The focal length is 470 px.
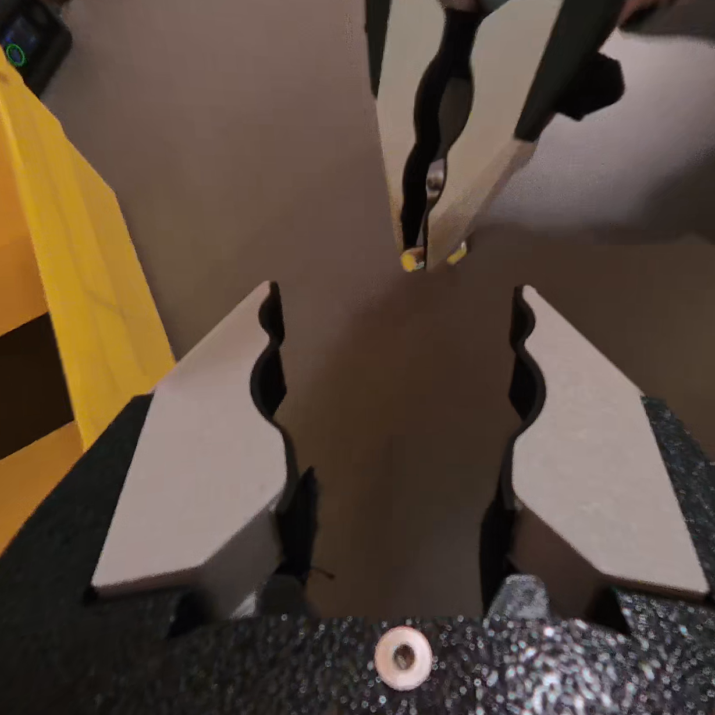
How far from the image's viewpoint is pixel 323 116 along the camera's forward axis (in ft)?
0.982

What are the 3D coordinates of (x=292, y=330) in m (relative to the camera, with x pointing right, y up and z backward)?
(-0.033, 0.016, -0.254)

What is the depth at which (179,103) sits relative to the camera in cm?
32.6

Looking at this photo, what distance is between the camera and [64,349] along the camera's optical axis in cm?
14.9

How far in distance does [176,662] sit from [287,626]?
0.038ft

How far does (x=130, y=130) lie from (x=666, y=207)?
1.120 ft

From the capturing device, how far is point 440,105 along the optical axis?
18.6 cm

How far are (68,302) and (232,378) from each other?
3.89 inches

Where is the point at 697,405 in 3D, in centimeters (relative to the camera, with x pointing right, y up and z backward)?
(15.6, -2.1, -20.2)

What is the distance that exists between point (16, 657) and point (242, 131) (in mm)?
312

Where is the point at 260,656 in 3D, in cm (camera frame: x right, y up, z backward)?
(-1.0, -3.1, -5.3)

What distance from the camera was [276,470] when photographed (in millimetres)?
78

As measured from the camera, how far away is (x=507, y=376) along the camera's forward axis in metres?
0.224

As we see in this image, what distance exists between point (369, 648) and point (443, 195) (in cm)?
15.5

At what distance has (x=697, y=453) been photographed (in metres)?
0.075

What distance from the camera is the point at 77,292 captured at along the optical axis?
0.175m

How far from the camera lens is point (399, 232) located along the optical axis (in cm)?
19.4
